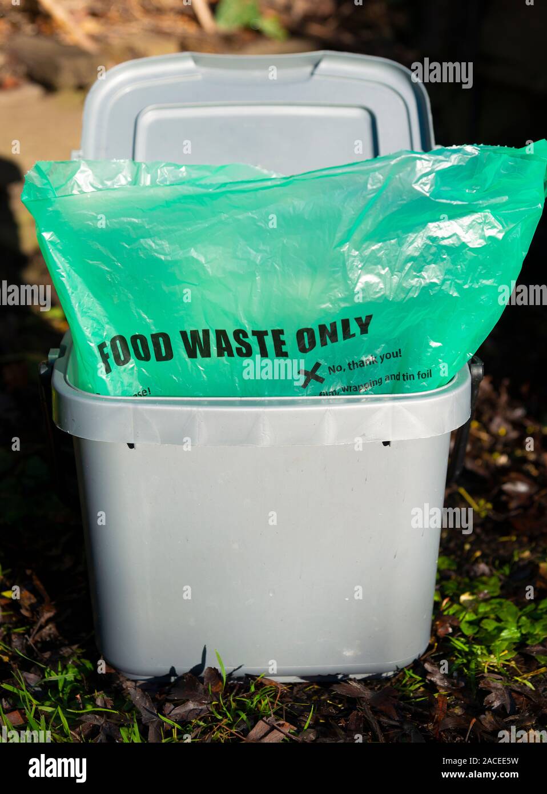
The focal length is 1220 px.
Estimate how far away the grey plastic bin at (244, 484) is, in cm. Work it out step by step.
Edge pixels: (276, 54), (276, 682)
Real size: about 36.0 cm
Size in pixels = 682 - 54 = 628 px
Distance = focal length * real size / size in pixels = 1220 * 36.0 / 628 = 69.9 cm
